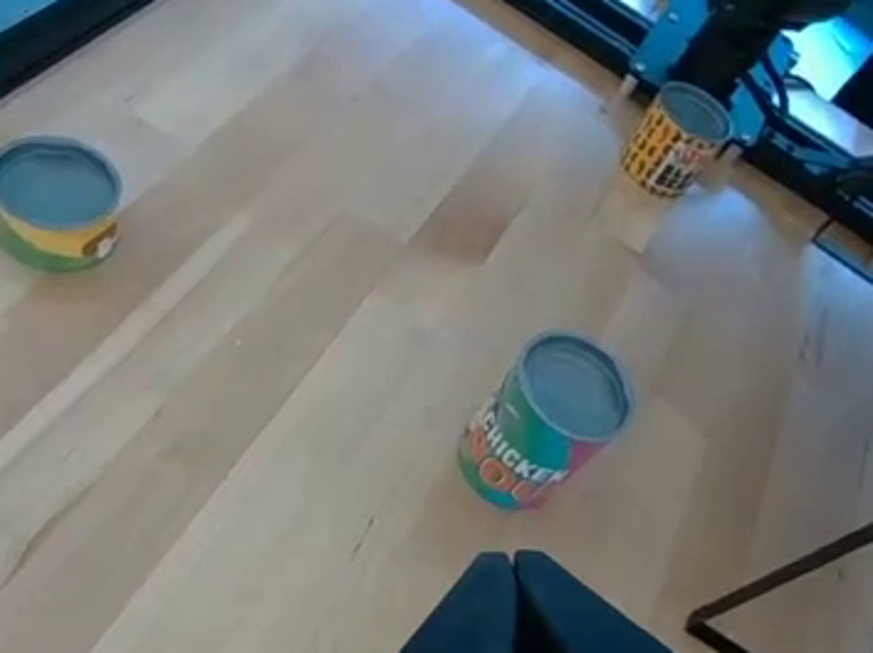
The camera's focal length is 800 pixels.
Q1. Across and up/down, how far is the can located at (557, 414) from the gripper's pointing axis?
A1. Right 5.1 centimetres; down 6.4 centimetres

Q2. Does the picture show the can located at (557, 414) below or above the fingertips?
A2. Above

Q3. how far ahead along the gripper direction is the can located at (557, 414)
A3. 27.9 centimetres

